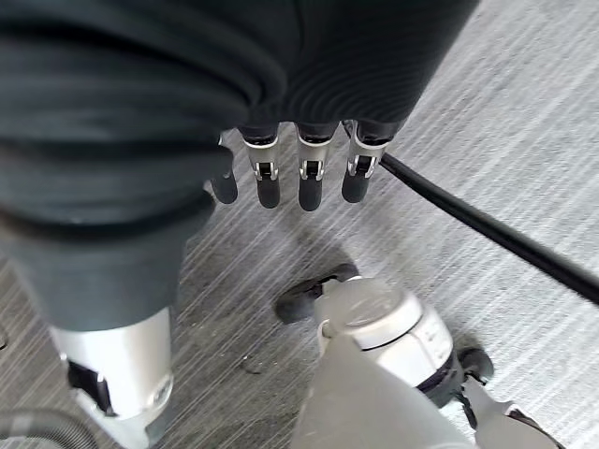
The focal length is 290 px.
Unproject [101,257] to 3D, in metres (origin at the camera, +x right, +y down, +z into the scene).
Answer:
(-0.031, 0.003, 0.050)

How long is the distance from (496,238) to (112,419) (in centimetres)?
15.9

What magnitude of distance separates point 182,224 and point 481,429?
53.4 cm

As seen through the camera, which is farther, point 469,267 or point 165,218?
point 469,267

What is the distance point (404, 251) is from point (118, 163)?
1.839 feet

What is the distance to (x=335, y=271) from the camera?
0.553 m

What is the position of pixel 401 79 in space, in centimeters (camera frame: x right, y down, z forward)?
(2.9, -4.0, 7.4)

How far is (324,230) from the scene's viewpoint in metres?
0.555

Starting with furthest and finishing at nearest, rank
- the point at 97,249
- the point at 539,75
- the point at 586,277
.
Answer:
the point at 539,75
the point at 586,277
the point at 97,249

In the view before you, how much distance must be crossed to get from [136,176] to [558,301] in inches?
28.33

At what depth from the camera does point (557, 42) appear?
503mm

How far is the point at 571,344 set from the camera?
53.7 cm

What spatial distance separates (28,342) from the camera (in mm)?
630

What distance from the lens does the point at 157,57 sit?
4.4 centimetres

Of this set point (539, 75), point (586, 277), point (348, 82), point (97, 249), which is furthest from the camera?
point (539, 75)

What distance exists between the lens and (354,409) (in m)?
0.171

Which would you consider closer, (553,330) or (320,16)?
(320,16)

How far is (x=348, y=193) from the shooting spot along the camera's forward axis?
0.189 meters

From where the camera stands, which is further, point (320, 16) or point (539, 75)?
point (539, 75)

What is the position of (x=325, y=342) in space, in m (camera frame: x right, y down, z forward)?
(0.036, 0.092, 0.264)

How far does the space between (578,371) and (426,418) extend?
63.2cm

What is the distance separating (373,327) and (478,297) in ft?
1.389

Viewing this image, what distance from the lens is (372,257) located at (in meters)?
0.553
